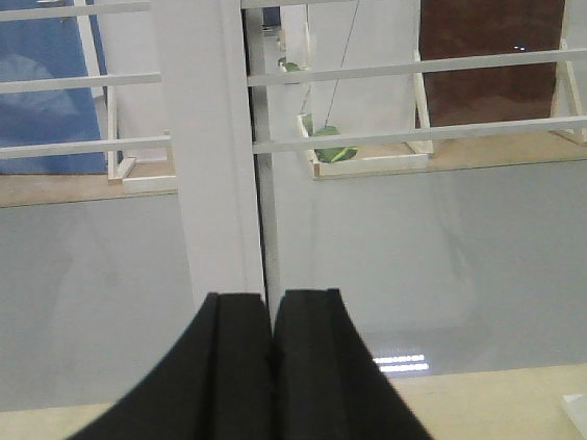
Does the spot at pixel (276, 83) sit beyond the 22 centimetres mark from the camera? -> yes
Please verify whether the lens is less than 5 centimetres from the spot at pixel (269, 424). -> no
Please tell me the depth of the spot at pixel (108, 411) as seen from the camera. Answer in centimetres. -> 7.5 centimetres
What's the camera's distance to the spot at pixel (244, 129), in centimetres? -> 49.3 centimetres
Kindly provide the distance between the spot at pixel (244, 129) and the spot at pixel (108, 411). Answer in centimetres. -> 43.4 centimetres
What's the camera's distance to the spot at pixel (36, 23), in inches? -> 18.6 inches
